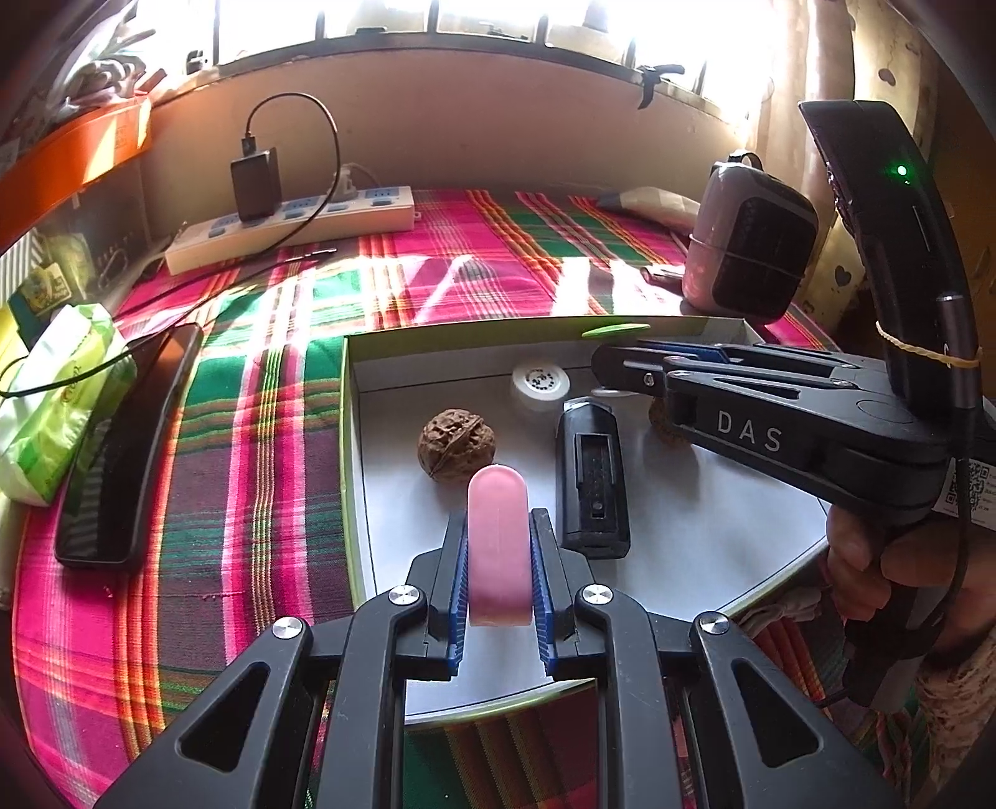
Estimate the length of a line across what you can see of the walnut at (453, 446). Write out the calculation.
Physical size ≈ 2.9 cm
Edge pixels: (423, 469), (485, 422)
Apparent size = √((485 - 423)² + (469 - 422)²) = 78 px
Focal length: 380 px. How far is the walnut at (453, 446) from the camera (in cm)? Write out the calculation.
Depth = focal length × physical size / apparent size = 380 × 2.9 / 78 = 14.1 cm
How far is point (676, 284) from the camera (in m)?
0.303
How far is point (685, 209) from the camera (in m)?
0.386
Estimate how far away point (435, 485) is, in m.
0.150
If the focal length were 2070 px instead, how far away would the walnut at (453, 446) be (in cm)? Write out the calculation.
Depth = focal length × physical size / apparent size = 2070 × 2.9 / 78 = 77.0 cm
